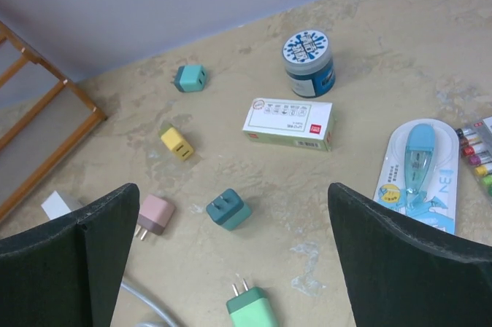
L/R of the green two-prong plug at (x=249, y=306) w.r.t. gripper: right
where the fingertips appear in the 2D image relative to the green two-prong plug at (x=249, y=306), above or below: above
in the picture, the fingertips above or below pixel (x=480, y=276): above
